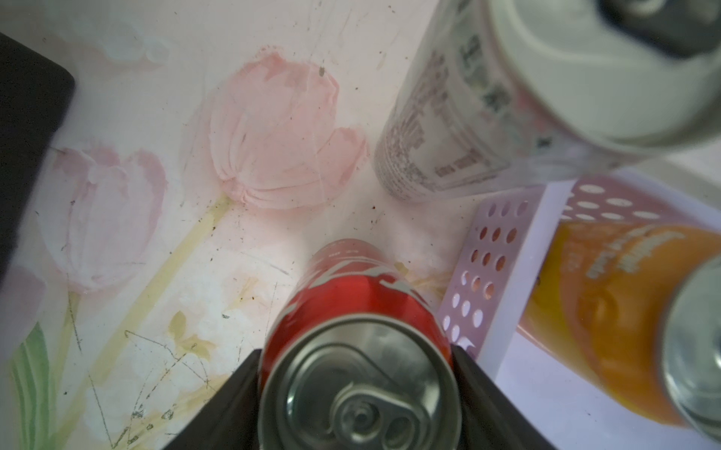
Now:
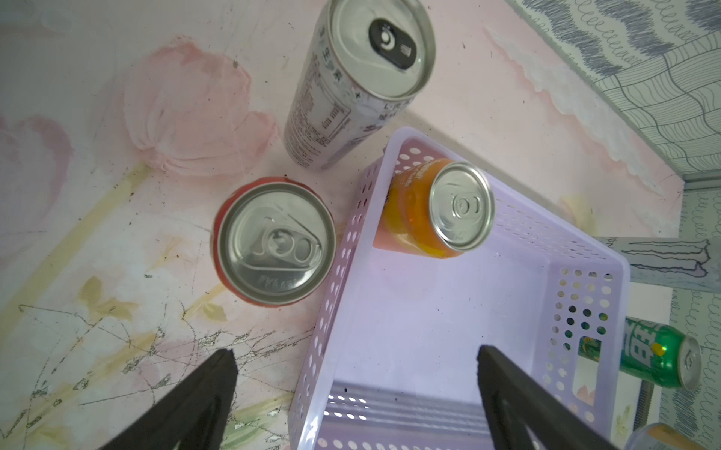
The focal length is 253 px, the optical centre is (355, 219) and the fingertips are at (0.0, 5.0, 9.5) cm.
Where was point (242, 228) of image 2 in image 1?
[303, 378]
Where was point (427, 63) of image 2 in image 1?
out of view
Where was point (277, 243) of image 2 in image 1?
[354, 416]
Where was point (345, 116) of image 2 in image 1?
[490, 171]
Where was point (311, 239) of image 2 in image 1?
[412, 414]
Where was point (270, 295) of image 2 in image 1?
out of view
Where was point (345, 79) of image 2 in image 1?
[516, 107]
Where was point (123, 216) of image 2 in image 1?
[206, 251]
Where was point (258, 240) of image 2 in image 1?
[325, 408]
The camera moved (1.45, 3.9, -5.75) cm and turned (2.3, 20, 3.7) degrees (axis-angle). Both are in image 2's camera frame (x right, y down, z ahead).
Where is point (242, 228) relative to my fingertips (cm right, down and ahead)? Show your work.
Match in image 1: (303, 378)
Lens distortion: small
With the camera's turn undone = (303, 378) rotated by (-2.3, -20, -3.7) degrees = (210, 424)
Disparity in y = 424 - 228 = 196 px
Pixels from centre = 424 - 219 = 205 px
Depth = (focal length · move down - pixels from centre · move ahead) / disparity = (253 · 3.9 - 205 · (-5.75)) / 196 = (986.7 - (-1178.75)) / 196 = 2165.45 / 196 = 11.0 cm
Right of the camera = (x - centre x) · depth / focal length = (242 - 355) · 11.0 / 253 = -4.9 cm
Down from the camera = (y - centre y) · depth / focal length = (228 - 219) · 11.0 / 253 = 0.4 cm
Offset = (right, down, depth) - fingertips = (-4.9, 0.4, 11.0) - (0.0, 5.0, 9.5) = (-4.9, -4.6, 1.5) cm
Is that point where the fingertips would close? no
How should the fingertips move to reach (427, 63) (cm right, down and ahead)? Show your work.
Match in image 1: out of view, so can't triangulate
Estimated depth ≈ 12.2 cm
Right of the camera ≈ 3.4 cm
Down from the camera ≈ -7.0 cm
Offset = (right, down, depth) - fingertips = (3.4, -7.0, 12.2) - (0.0, 5.0, 9.5) = (3.4, -12.0, 2.7) cm
Is that point where the fingertips would close? no
